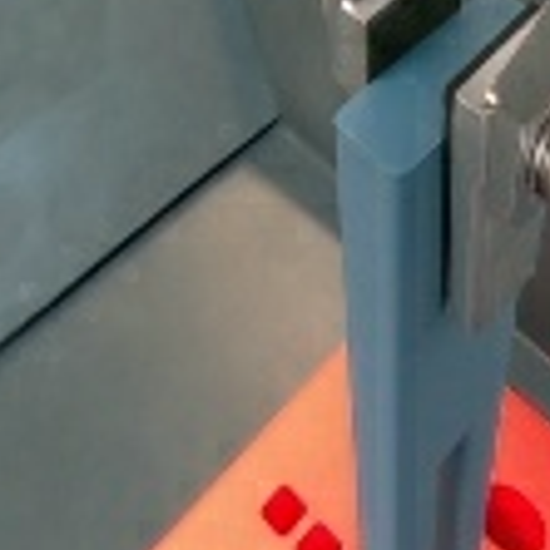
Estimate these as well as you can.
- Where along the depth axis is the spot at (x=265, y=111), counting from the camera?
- It's roughly 24 in from the lens.
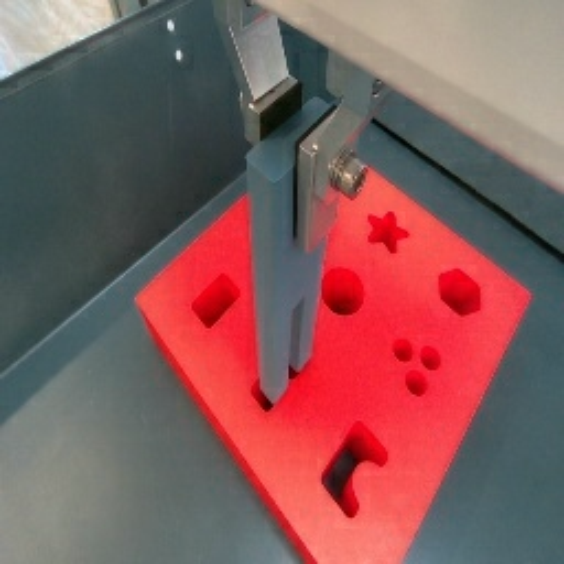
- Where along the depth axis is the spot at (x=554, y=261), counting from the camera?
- It's roughly 14 in from the lens.
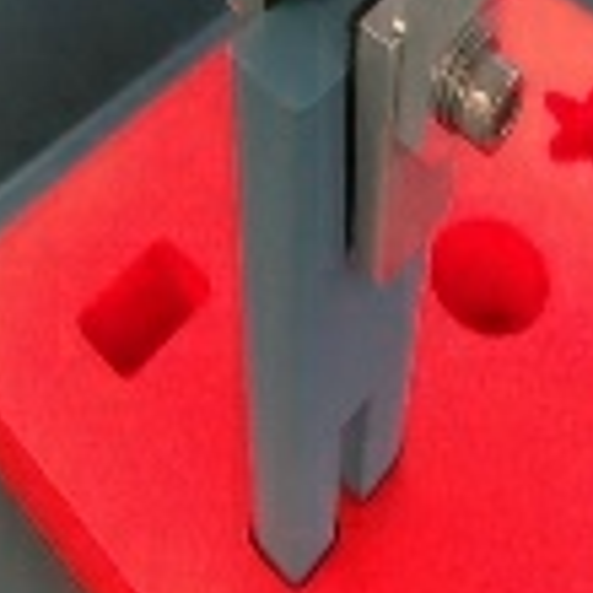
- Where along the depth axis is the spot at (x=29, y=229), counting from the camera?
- It's roughly 10 in from the lens.
